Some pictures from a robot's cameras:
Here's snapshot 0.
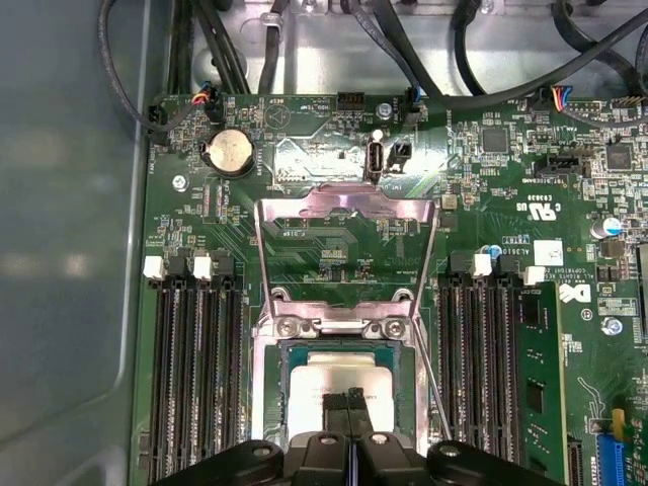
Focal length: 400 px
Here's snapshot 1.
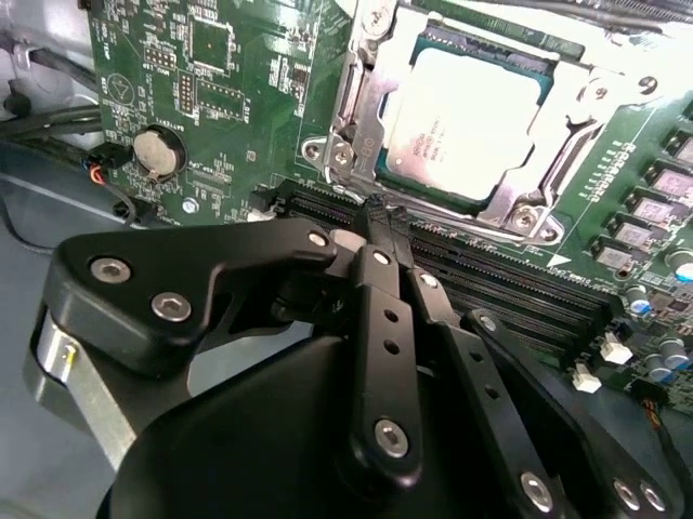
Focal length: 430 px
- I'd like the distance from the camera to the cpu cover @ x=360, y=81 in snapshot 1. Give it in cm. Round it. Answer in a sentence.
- The camera is separated from the cpu cover @ x=360, y=81 in snapshot 1 by 14 cm.
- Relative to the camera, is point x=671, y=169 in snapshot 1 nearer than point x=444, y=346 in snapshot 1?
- No.
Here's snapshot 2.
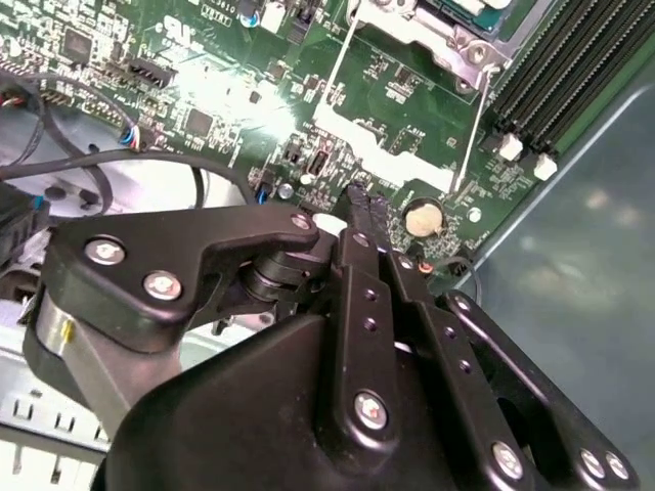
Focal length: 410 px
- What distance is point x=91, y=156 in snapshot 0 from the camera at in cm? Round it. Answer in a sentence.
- Point x=91, y=156 in snapshot 0 has a depth from the camera of 15 cm.
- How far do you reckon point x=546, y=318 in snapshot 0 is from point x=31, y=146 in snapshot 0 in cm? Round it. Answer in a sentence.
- Point x=31, y=146 in snapshot 0 lies at a distance from point x=546, y=318 in snapshot 0 of about 18 cm.
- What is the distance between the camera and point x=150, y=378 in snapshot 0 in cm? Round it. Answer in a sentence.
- The distance between the lens and point x=150, y=378 in snapshot 0 is 17 cm.
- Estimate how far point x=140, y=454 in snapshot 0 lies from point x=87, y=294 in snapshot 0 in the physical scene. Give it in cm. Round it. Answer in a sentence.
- The distance from point x=87, y=294 in snapshot 0 to point x=140, y=454 in snapshot 0 is 8 cm.
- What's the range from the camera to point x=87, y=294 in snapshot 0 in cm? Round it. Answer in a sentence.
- By my estimate, point x=87, y=294 in snapshot 0 is 15 cm from the camera.
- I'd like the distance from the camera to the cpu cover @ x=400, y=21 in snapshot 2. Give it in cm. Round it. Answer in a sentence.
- The cpu cover @ x=400, y=21 in snapshot 2 has a depth from the camera of 16 cm.
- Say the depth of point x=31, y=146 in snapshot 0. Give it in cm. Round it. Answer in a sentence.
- From the lens, point x=31, y=146 in snapshot 0 is about 12 cm away.
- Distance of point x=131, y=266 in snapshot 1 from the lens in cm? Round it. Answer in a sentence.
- The camera sees point x=131, y=266 in snapshot 1 at a depth of 7 cm.
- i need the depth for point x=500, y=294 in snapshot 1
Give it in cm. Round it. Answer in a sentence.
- Relative to the camera, point x=500, y=294 in snapshot 1 sits at a depth of 18 cm.
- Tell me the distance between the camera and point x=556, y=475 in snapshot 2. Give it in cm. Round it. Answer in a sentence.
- From the lens, point x=556, y=475 in snapshot 2 is about 8 cm away.
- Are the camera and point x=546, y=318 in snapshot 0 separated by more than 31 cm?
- No.
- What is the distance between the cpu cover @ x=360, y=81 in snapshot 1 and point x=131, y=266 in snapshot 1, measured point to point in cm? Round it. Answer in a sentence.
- As the crow flies, the cpu cover @ x=360, y=81 in snapshot 1 to point x=131, y=266 in snapshot 1 is 10 cm.
